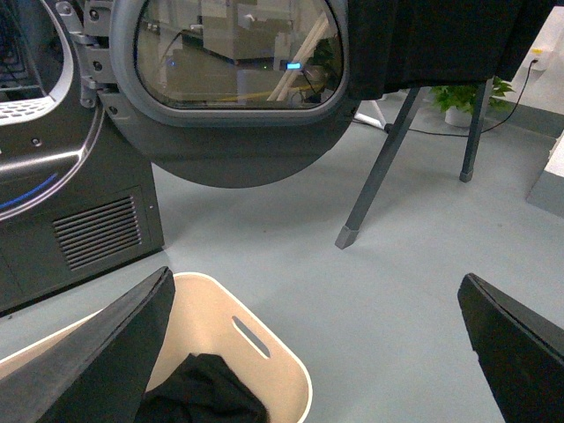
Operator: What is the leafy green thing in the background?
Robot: A potted plant.
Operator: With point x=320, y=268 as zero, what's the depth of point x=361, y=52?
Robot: About -28.1 centimetres
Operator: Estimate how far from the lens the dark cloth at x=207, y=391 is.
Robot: About 49.0 centimetres
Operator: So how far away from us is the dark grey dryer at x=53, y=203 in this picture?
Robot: About 69.7 centimetres
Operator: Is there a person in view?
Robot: No, nobody is visible.
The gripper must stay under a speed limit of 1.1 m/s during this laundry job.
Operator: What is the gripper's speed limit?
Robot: 1.1 m/s
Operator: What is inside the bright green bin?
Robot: The bin is beige, not bright green, and it has black cloth in it.
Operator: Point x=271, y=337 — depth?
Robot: About 41.2 centimetres
